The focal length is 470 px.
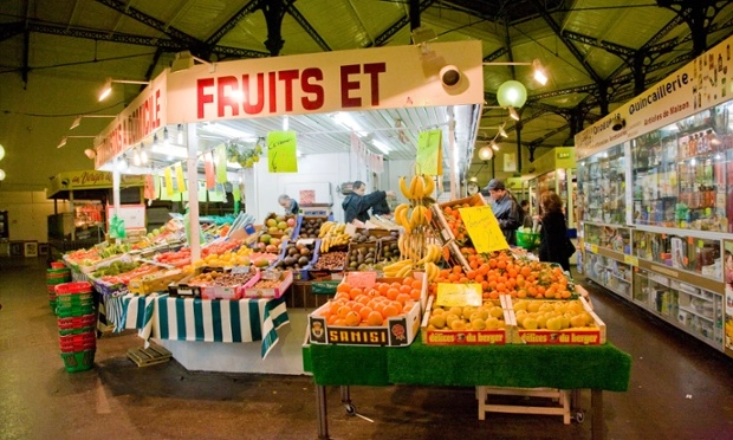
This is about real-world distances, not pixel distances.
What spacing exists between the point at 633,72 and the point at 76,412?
1536 cm

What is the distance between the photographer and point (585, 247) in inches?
391

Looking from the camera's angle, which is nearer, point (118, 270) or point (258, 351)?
point (258, 351)

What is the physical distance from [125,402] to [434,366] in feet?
10.6

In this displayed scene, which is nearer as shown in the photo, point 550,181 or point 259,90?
point 259,90

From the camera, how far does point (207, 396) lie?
14.7 feet

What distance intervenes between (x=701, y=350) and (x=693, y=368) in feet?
2.27

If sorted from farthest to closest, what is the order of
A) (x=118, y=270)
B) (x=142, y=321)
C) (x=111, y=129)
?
(x=111, y=129)
(x=118, y=270)
(x=142, y=321)

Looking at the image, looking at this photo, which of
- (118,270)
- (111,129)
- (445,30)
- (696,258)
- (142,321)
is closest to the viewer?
(142,321)

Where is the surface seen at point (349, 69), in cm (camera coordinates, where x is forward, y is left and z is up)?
(474, 17, 152)

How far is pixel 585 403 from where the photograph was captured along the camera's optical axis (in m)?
4.14

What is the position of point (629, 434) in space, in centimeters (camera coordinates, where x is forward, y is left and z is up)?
(351, -196, -160)

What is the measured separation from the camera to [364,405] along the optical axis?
163 inches

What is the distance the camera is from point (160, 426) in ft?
12.8

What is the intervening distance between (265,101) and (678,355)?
532 centimetres

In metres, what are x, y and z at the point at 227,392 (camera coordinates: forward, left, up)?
(4.55, 1.35, -1.67)

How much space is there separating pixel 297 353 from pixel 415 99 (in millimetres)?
2832

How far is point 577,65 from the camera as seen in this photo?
15.7 meters

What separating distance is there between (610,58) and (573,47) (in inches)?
61.3

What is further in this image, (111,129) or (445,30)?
(445,30)

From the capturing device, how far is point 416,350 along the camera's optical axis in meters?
2.88

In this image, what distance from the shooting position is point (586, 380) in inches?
106

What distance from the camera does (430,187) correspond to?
172 inches
